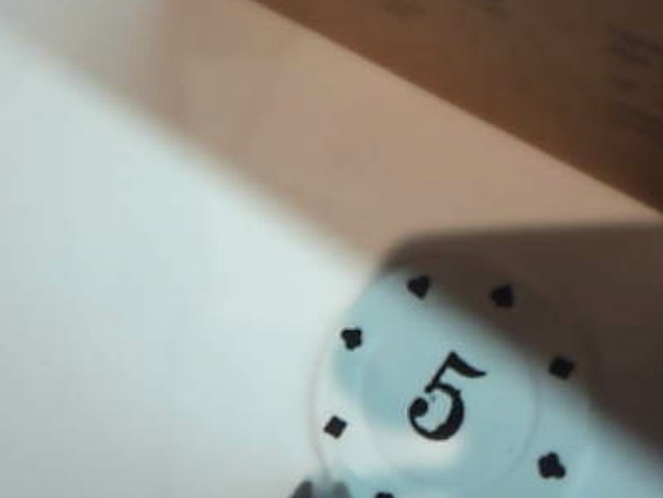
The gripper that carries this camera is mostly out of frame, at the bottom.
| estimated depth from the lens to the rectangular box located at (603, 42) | 7cm |
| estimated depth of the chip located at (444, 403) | 11cm |
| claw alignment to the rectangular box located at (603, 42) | 3cm right, 6cm up |
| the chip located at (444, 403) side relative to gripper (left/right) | right |
